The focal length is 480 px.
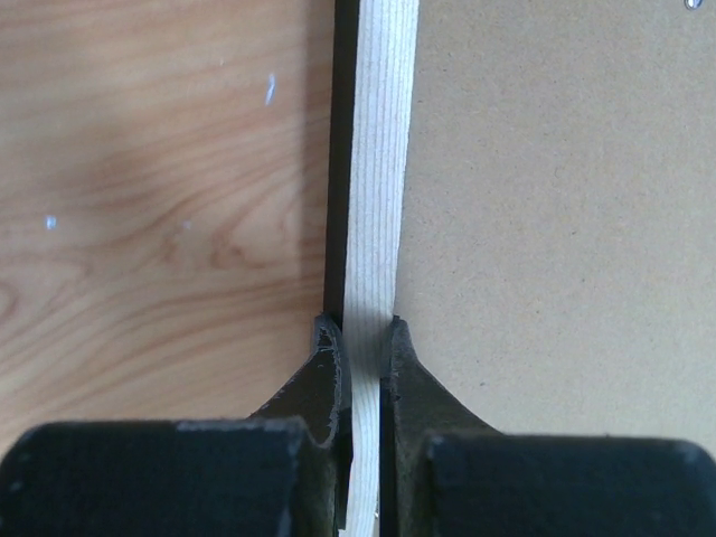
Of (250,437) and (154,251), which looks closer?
(250,437)

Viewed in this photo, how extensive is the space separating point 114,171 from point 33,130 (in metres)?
0.019

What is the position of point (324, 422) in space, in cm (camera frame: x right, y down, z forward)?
(-0.5, 2.4, 7.5)

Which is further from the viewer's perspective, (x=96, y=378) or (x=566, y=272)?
(x=566, y=272)

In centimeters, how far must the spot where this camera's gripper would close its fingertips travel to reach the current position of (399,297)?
1.6

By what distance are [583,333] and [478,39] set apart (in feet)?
0.383

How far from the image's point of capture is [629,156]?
16.8 cm

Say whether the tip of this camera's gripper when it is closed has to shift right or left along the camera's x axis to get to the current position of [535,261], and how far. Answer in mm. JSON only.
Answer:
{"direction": "right", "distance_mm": 59}

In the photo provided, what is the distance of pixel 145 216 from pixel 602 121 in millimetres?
147

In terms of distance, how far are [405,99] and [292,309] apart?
0.229ft

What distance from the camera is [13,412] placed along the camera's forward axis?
5.20 inches

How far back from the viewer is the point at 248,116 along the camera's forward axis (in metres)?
0.129

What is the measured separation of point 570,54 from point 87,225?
5.86 inches

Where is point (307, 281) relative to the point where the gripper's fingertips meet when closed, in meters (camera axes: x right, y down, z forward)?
(-0.019, -0.015, -0.001)

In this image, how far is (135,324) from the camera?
13.6cm

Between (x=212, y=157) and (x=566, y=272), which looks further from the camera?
(x=566, y=272)

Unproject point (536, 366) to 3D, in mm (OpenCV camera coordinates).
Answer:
(69, 38, 184)

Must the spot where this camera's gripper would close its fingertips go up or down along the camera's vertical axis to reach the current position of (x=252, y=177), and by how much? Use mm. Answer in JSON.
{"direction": "up", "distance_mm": 44}

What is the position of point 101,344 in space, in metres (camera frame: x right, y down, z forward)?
(-0.070, 0.021, 0.134)

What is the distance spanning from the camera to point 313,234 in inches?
5.70

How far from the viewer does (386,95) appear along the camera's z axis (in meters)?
0.124

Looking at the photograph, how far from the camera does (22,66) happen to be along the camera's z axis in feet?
0.362

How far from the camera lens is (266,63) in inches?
4.98

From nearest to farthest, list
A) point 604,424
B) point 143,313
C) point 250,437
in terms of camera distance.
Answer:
point 250,437 < point 143,313 < point 604,424

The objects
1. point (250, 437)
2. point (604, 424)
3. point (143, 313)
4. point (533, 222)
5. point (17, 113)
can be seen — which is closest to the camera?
point (250, 437)

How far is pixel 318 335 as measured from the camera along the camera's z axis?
0.135 m

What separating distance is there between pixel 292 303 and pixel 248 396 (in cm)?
3.3
